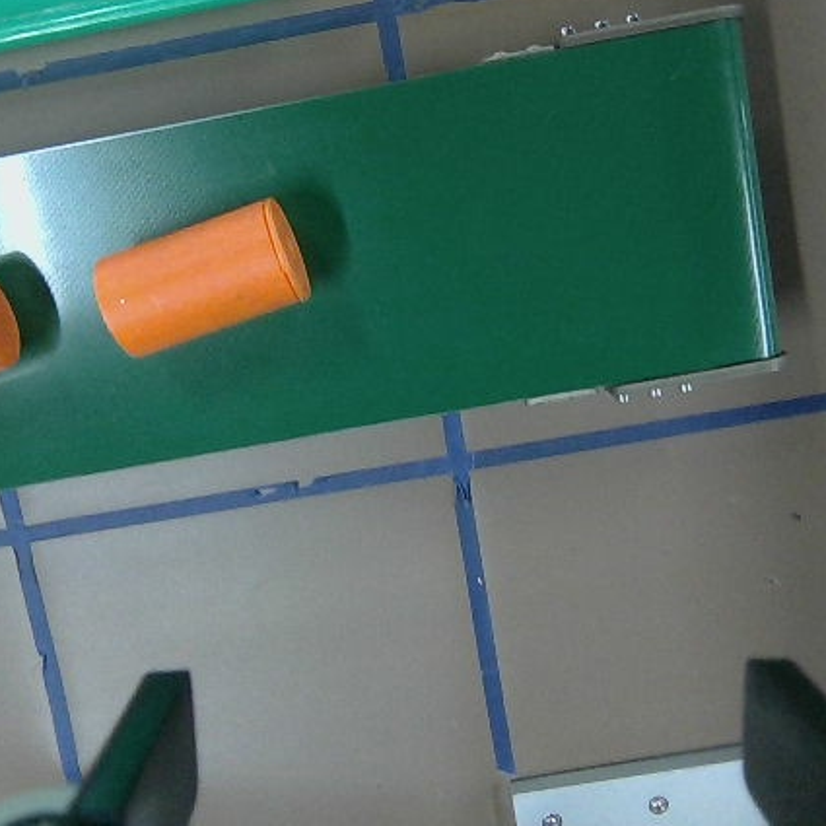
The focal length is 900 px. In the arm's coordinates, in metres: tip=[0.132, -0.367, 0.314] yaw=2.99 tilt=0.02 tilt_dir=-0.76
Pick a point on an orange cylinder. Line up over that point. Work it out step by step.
Orange cylinder: at (226, 271)
Where the gripper would land: (431, 407)
Error right in the image ≈ -0.085 m
Error up in the image ≈ 0.075 m
Image right, in the arm's axes = (cos(yaw), sin(yaw)) = (cos(2.99), sin(2.99)) = (-0.989, 0.151)
Image up, in the arm's axes = (-sin(yaw), cos(yaw)) = (-0.151, -0.989)
Move = error right · image right + error up · image up = -0.085 · (-0.989, 0.151) + 0.075 · (-0.151, -0.989) = (0.073, -0.087) m
New position = tip + move = (0.132, -0.367) + (0.073, -0.087) = (0.205, -0.454) m
Length of the move = √(0.073² + (-0.087)²) = 0.114 m
Lined up before moving (within 0.02 m)? 0.114 ≥ 0.02, so no
